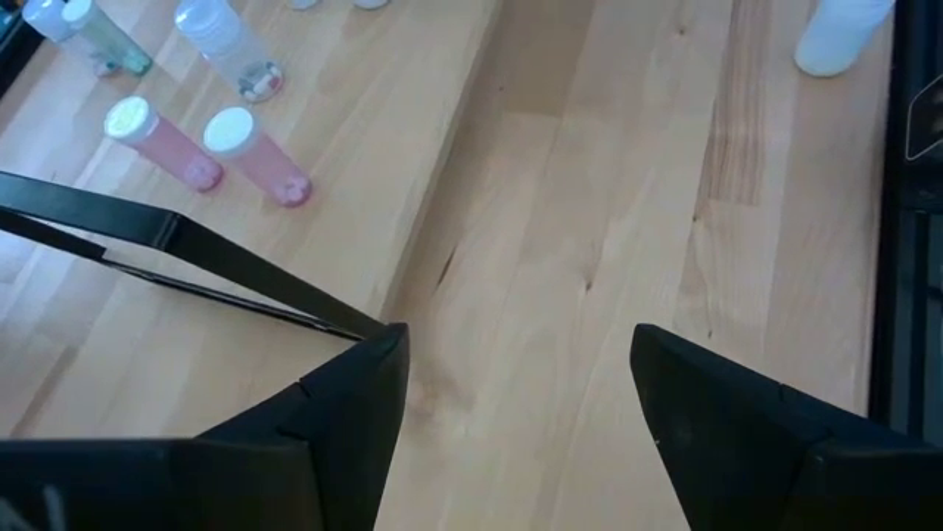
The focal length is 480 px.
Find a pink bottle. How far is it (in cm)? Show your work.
Pixel: (139, 127)
Endpoints: (152, 161), (177, 130)
Size in the image = √((177 - 152)² + (161 - 130)²) = 40 px
Physical size ≈ 2.2 cm
Depth = focal length · physical size / size in the image = 480 · 2.2 / 40 = 26.4 cm
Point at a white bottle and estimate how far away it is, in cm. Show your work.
Pixel: (211, 24)
Endpoints: (211, 63), (250, 28)
Size in the image = √((250 - 211)² + (63 - 28)²) = 52 px
Physical size ≈ 3.2 cm
Depth = focal length · physical size / size in the image = 480 · 3.2 / 52 = 29.5 cm
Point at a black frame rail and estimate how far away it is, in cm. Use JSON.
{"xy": [139, 223], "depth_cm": 12.8}
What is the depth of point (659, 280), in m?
0.274
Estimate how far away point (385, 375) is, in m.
0.088
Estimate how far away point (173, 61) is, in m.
0.423
